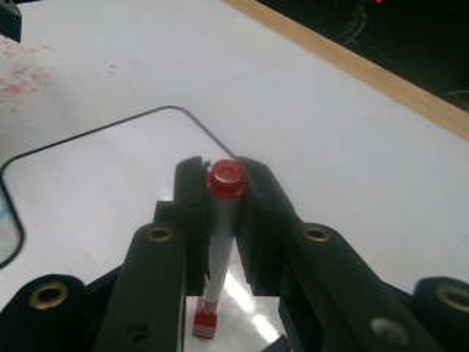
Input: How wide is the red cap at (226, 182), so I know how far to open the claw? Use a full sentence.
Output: The real-world width of the red cap at (226, 182) is close to 1.1 cm.
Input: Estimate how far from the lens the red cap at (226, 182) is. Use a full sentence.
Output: In camera coordinates, the red cap at (226, 182) has a depth of 8.7 cm.
